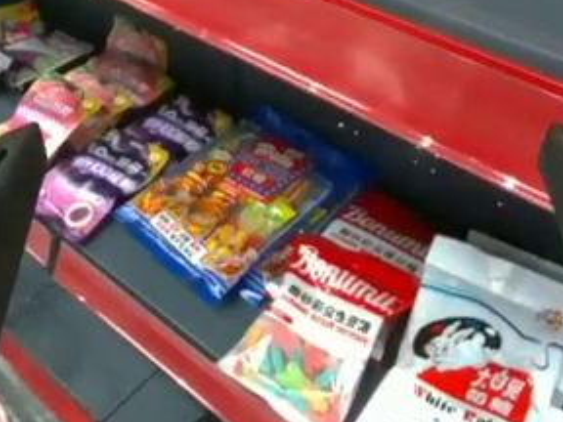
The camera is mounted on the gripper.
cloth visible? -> no
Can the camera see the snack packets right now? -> yes
